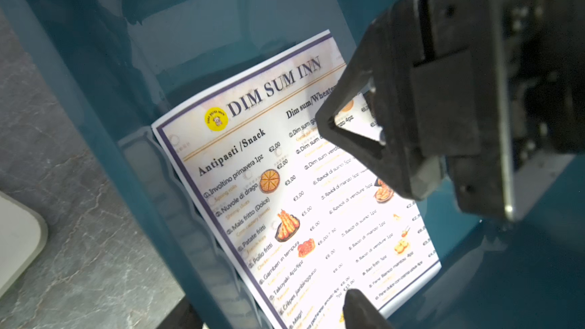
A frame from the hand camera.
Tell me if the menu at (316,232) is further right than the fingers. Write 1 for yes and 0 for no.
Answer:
1
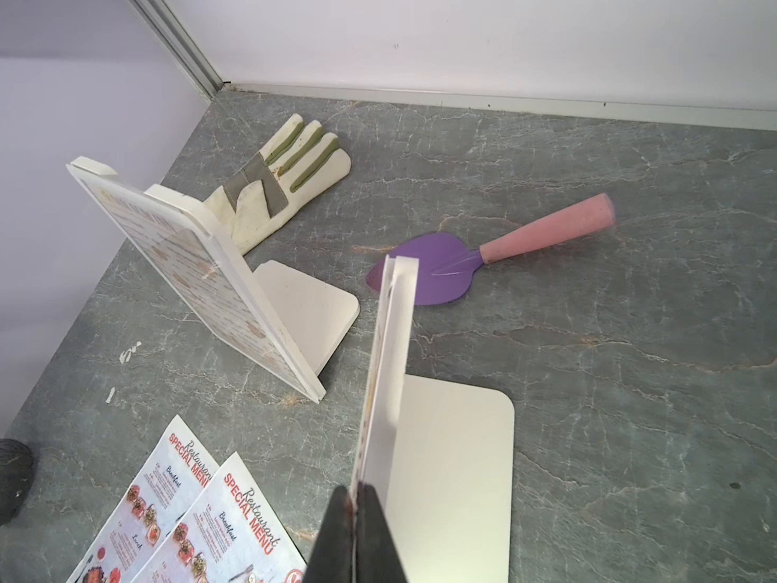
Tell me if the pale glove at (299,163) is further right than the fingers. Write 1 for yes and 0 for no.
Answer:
0
